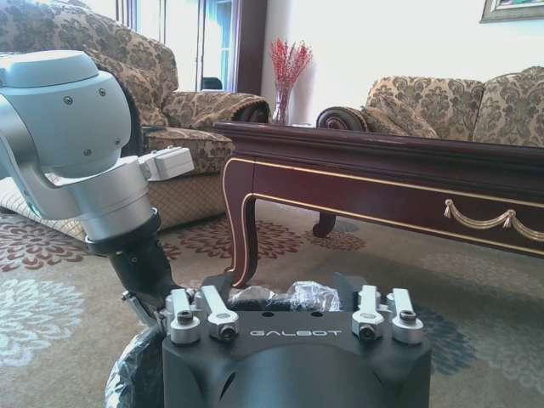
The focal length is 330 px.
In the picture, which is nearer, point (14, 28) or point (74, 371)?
point (74, 371)

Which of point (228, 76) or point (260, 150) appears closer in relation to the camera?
point (260, 150)

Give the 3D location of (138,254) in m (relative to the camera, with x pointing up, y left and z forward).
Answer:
(-0.045, 0.119, 0.306)

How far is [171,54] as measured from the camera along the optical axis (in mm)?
1992

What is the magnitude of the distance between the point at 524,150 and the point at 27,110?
2.404ft

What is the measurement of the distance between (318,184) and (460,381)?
539 mm

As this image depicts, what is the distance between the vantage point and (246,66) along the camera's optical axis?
2.994 meters

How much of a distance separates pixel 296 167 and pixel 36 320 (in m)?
0.735

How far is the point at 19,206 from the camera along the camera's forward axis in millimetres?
1339

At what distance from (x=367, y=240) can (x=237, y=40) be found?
2142 mm

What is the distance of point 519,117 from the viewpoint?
2.006 metres

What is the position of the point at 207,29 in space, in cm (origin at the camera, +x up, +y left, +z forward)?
(162.3, 55.1, 303.6)

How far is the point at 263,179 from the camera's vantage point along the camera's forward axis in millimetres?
925

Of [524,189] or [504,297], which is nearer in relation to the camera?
[524,189]

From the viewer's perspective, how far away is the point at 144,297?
32.2cm

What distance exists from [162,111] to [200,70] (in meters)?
1.415

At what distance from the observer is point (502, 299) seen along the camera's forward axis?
43.95 inches

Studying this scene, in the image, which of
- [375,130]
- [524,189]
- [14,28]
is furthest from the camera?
[375,130]

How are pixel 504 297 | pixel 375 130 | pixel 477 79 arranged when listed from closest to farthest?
pixel 504 297 → pixel 375 130 → pixel 477 79

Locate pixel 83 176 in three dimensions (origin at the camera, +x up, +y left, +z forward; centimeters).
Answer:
(2.4, 15.1, 27.1)

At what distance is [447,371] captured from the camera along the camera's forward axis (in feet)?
2.434

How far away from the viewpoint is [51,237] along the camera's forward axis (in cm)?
129.1

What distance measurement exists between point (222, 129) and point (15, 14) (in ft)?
3.561
